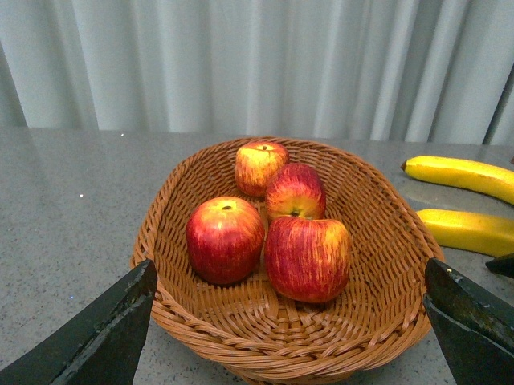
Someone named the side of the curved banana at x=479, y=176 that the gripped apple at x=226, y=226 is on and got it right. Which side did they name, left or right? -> left
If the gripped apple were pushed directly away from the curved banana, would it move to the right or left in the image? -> left
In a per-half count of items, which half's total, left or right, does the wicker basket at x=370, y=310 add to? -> right
